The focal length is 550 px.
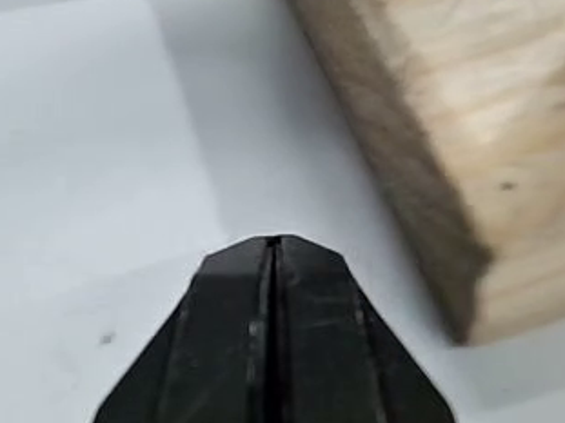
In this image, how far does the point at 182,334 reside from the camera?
71 millimetres

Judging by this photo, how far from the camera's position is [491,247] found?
0.062 m

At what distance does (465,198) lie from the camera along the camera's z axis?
66 millimetres

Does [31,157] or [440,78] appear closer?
[440,78]

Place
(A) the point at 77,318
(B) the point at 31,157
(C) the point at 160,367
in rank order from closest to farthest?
(C) the point at 160,367, (A) the point at 77,318, (B) the point at 31,157

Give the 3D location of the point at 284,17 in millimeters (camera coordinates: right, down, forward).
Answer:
(0, -45, 127)

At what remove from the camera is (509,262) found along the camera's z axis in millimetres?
64

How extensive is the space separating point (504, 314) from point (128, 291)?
0.058m

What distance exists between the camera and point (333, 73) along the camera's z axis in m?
0.110

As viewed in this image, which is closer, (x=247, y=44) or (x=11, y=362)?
(x=11, y=362)

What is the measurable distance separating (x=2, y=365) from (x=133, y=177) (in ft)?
0.131

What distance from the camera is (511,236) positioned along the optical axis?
2.45 inches

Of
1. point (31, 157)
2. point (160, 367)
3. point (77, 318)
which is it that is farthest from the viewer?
point (31, 157)

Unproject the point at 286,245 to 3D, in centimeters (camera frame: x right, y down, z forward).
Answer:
(0.1, 0.6, 9.3)

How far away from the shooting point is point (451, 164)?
6.9 centimetres

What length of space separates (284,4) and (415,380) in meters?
0.095

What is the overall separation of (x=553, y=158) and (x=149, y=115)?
0.256 ft

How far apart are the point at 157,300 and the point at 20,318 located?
23 millimetres

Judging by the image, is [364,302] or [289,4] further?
[289,4]

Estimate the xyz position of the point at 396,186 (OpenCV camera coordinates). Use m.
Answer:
(0.019, -0.004, 0.089)

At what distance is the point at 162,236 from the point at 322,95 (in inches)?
1.71

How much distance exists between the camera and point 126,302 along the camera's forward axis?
90 mm

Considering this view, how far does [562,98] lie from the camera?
7.2 cm
